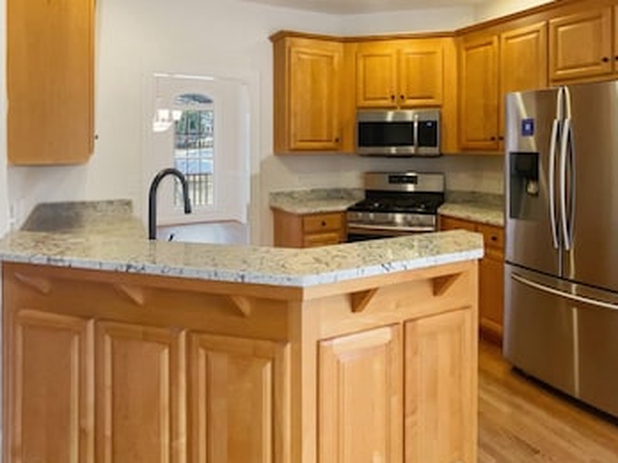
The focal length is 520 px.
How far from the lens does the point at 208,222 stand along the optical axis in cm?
462

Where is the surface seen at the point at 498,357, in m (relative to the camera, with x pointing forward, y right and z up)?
(3.58, 1.30, -0.84)

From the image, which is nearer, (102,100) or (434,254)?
(434,254)

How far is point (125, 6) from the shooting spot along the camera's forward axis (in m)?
4.06

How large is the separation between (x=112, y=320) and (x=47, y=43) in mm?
1360

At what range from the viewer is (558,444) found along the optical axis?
252 cm

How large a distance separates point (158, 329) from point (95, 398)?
39 centimetres

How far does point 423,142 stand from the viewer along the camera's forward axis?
429 centimetres

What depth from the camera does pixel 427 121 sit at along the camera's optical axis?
168 inches

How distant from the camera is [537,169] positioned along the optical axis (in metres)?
2.91

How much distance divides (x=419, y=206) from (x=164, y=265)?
3072 mm

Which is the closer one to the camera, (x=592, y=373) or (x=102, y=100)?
(x=592, y=373)

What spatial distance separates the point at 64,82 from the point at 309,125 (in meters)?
2.32

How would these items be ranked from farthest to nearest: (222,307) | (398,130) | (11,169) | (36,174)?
1. (398,130)
2. (36,174)
3. (11,169)
4. (222,307)

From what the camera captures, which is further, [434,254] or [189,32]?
[189,32]

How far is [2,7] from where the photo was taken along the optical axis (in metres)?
2.04

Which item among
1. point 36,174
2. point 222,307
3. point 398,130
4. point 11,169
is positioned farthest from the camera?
point 398,130

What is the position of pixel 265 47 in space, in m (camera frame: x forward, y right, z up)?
(4.55, -0.38, 1.66)

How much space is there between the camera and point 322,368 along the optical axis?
170cm

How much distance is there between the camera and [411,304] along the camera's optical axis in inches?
72.7

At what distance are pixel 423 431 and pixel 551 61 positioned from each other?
259 centimetres

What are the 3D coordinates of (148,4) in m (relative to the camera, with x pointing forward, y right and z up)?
(4.12, -1.27, 1.83)

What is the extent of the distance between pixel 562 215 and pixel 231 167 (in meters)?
2.83
